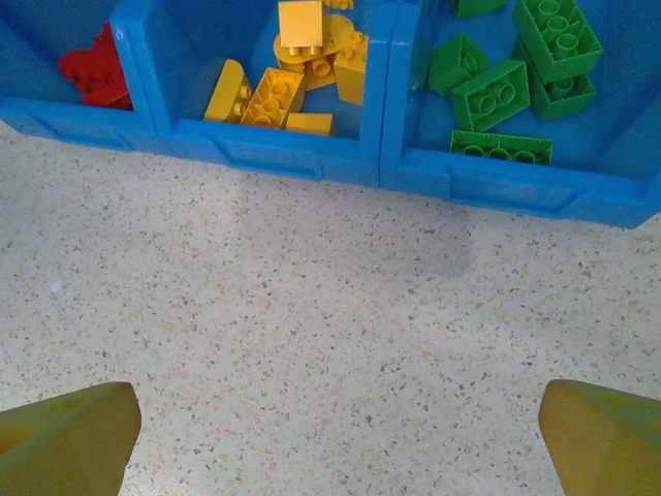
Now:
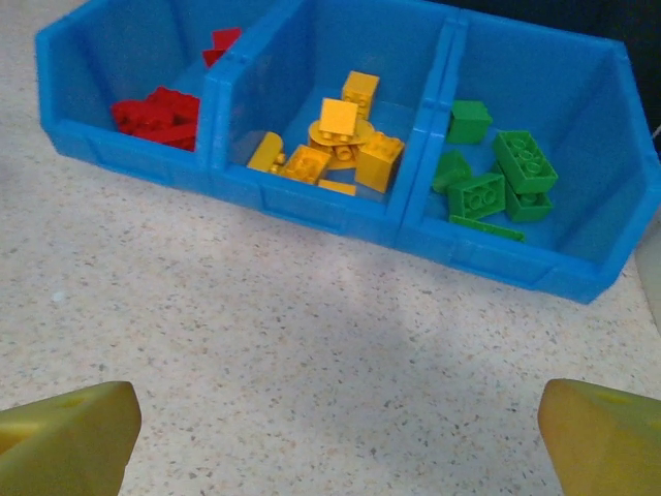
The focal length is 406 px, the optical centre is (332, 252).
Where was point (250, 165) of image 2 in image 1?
[207, 112]
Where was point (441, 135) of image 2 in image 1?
[407, 42]
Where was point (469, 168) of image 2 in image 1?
[483, 55]
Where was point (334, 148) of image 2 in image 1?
[306, 64]
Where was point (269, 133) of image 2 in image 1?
[227, 62]
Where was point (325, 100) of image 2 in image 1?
[281, 5]
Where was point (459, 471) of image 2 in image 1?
[462, 435]
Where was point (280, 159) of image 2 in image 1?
[244, 94]
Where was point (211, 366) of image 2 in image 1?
[202, 343]
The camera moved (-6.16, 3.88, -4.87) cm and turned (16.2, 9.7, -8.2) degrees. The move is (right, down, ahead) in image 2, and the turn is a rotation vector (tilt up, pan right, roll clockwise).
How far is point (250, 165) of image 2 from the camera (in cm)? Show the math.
Same point in image 1: (207, 112)
Lens distortion: small
With the camera's turn undone = (207, 112) rotated by (-16.2, -9.7, 8.2) degrees = (151, 206)
Parallax in x = 151 − 250 = -99 px
Pixels from centre = 151 − 332 = -181 px
Depth = (focal length × move right − pixels from centre × move ahead) ÷ parallax = (406 × (-6.16) − (-181) × (-4.87)) ÷ (-99) = (-2500.96 − 881.47) ÷ (-99) = -3382.43 ÷ (-99) = 34.2 cm
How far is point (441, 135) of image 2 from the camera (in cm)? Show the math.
Same point in image 1: (407, 42)
Lens distortion: small
With the camera's turn undone = (407, 42) rotated by (-16.2, -9.7, 8.2) degrees = (352, 181)
Parallax in x = 352 − 441 = -89 px
Pixels from centre = 352 − 332 = 20 px
Depth = (focal length × move right − pixels from centre × move ahead) ÷ parallax = (406 × (-6.16) − 20 × (-4.87)) ÷ (-89) = (-2500.96 − (-97.4)) ÷ (-89) = -2403.56 ÷ (-89) = 27.0 cm
